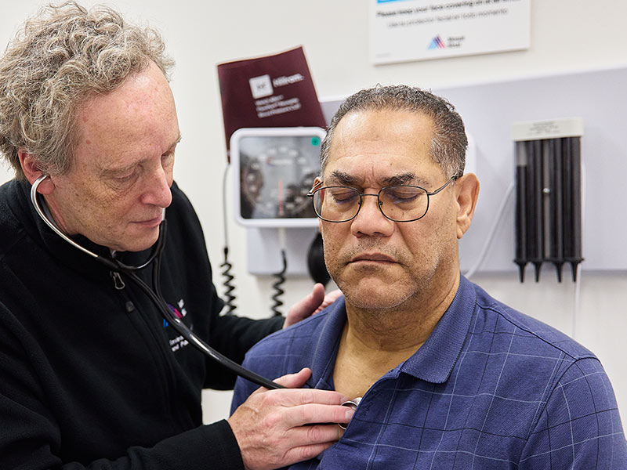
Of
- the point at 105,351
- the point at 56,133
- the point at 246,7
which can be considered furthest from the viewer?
the point at 246,7

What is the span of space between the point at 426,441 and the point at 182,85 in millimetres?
1233

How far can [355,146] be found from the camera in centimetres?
118

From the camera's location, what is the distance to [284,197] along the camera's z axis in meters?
1.88

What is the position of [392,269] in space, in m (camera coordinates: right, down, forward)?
(0.10, 0.04, 1.17)

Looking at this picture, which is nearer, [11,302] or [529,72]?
[11,302]

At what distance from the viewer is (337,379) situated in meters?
1.33

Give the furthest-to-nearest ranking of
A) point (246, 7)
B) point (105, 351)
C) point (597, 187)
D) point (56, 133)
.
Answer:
point (246, 7) > point (597, 187) > point (105, 351) > point (56, 133)

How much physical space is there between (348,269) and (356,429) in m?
0.21

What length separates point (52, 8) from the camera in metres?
1.30

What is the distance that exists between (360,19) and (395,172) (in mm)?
874

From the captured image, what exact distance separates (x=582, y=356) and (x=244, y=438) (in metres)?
0.46

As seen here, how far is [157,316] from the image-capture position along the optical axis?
1464 millimetres

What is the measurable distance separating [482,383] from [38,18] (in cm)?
79

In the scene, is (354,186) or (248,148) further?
(248,148)

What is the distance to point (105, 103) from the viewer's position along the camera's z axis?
1.17m

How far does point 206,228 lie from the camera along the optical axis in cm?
212

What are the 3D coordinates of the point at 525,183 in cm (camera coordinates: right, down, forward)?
(40, -10, 173)

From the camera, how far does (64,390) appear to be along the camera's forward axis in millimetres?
1292

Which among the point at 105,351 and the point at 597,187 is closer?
the point at 105,351

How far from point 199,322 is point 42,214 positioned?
448 mm

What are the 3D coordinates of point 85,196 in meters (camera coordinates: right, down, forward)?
(-0.31, -0.05, 1.22)

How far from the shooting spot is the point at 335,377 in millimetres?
1335
